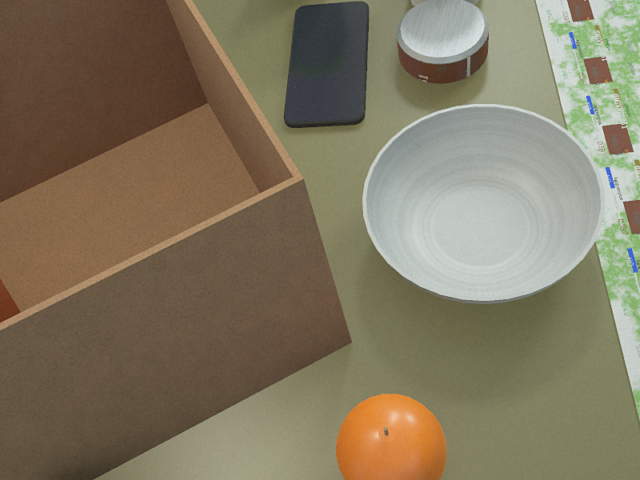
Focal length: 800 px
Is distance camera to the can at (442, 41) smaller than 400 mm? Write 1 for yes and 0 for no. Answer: 0
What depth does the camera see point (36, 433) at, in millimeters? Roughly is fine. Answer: 513 mm
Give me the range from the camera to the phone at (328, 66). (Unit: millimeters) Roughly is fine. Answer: 773 mm
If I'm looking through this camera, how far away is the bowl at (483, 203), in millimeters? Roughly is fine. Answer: 669 mm
